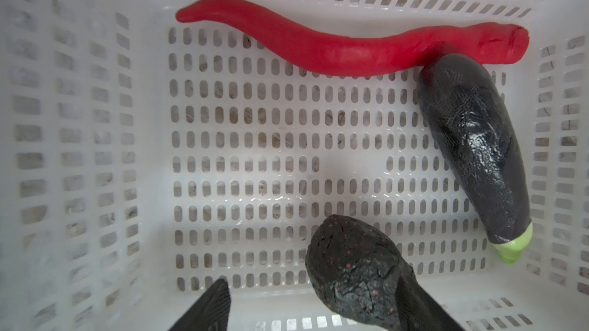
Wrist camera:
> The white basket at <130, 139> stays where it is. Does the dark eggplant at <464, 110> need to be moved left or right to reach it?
Left
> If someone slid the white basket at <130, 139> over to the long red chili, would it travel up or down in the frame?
Up
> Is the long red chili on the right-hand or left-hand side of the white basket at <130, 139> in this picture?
Right
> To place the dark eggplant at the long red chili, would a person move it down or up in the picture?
Up
